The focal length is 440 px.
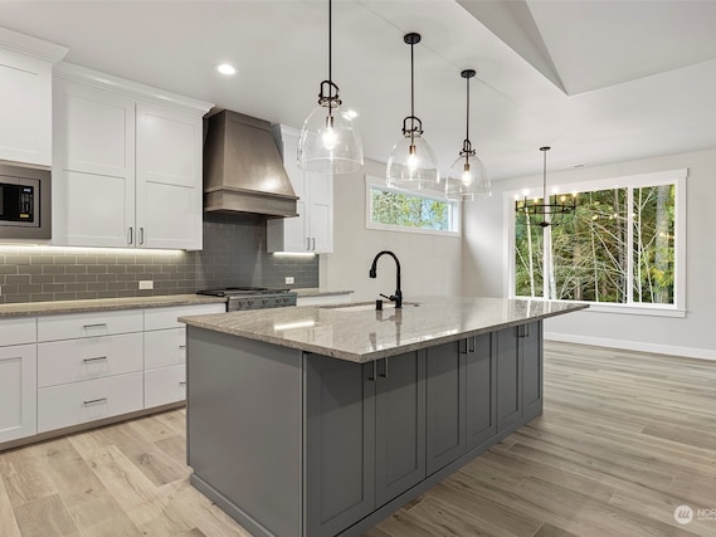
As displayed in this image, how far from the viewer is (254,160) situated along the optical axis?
4306mm

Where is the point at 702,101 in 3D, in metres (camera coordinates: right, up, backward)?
(3.08, 1.50, -3.90)

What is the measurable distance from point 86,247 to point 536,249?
246 inches

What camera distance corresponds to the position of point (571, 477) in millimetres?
2529

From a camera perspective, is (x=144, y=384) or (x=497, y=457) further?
(x=144, y=384)

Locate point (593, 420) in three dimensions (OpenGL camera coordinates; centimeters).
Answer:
(184, -119, -342)

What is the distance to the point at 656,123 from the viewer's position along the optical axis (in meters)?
4.49

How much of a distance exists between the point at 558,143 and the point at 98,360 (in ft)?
17.0

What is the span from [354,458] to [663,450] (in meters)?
2.25

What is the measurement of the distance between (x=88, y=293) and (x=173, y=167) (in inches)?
49.9

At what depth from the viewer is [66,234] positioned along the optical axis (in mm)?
3313

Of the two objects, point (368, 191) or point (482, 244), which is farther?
point (482, 244)

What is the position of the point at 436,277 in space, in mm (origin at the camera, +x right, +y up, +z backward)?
(1287, -145, -7242)

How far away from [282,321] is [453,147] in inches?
155

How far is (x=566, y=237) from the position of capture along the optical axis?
683 cm

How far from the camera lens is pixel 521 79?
343 centimetres

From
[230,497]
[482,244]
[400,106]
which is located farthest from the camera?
[482,244]

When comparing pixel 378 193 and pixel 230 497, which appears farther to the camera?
pixel 378 193

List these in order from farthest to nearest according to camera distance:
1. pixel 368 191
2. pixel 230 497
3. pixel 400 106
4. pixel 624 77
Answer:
pixel 368 191 → pixel 400 106 → pixel 624 77 → pixel 230 497

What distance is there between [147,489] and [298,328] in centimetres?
132

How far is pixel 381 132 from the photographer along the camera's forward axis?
4.84 metres

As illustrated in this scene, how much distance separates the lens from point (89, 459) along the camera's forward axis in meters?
2.78

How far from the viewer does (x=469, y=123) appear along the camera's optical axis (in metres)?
4.49
